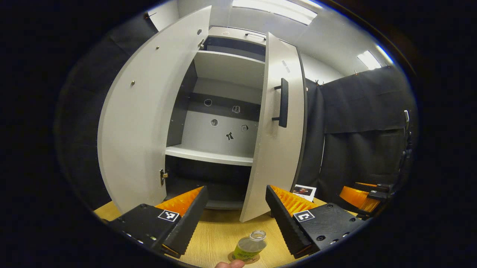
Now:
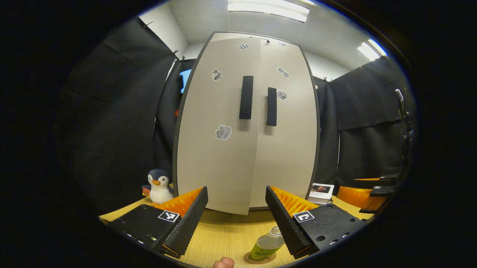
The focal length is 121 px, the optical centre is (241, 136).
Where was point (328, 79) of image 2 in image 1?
[319, 83]
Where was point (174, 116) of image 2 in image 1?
hidden
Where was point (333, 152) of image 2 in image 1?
[317, 154]
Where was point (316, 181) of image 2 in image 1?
[298, 182]
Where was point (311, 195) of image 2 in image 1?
hidden
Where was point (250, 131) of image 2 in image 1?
moved
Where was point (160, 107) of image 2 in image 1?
hidden
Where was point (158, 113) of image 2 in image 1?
hidden
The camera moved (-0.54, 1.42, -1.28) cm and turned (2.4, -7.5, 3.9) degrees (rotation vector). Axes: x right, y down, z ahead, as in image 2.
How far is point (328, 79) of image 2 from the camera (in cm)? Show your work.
Same point in image 1: (319, 83)
Lens distortion: too large to triangulate
Depth ≈ 97.6 cm
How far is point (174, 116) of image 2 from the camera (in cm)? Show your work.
Same point in image 1: hidden, so can't triangulate
Depth ≈ 100.9 cm
